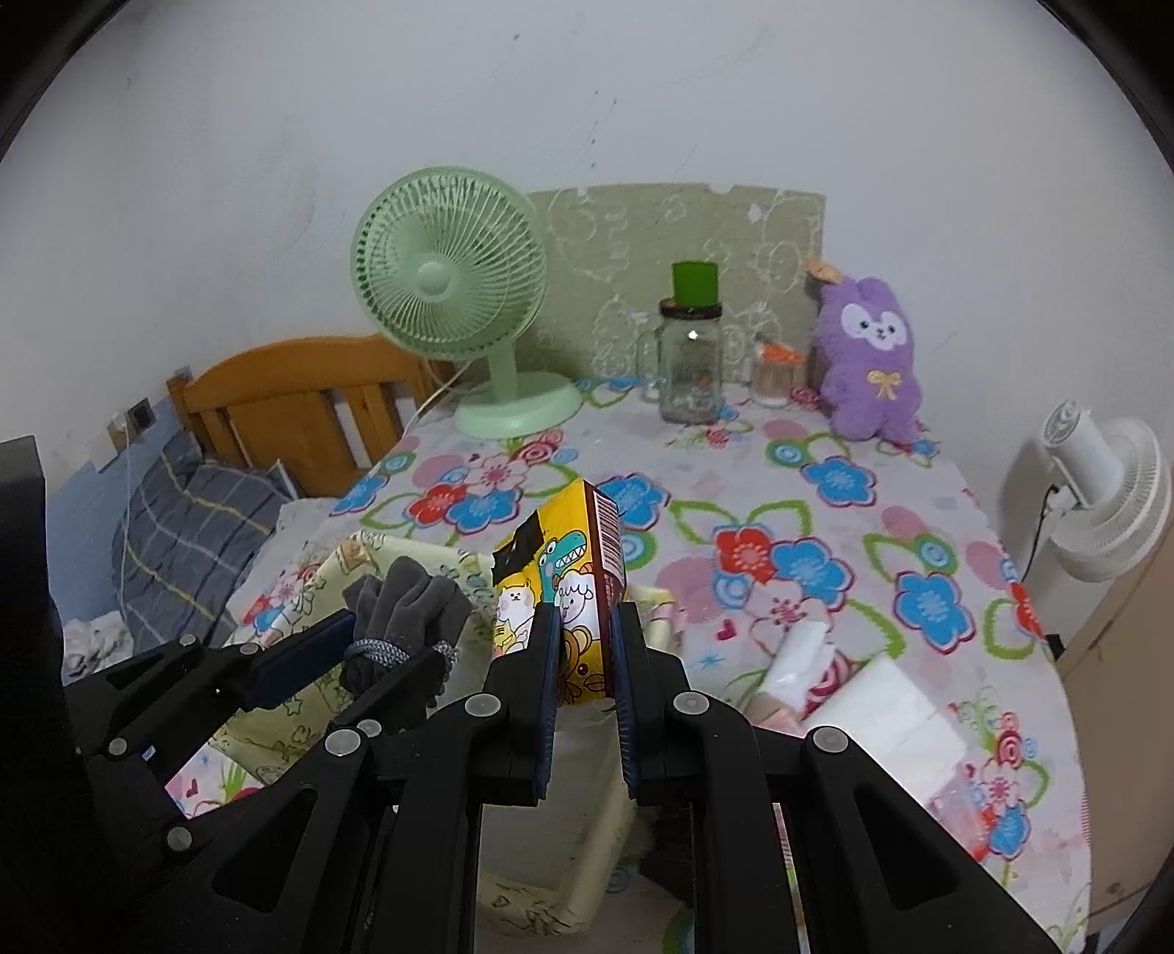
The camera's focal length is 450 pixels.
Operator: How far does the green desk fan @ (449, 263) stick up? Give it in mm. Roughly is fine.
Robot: About 305 mm.
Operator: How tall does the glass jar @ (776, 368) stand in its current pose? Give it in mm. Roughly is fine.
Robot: About 80 mm.
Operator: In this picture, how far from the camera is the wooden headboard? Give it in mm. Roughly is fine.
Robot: About 818 mm.
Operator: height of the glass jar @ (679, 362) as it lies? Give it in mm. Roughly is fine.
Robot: About 130 mm.
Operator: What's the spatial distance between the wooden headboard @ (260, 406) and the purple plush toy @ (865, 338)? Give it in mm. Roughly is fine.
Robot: About 1135 mm.
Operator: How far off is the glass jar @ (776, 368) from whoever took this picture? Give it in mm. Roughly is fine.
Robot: About 506 mm.
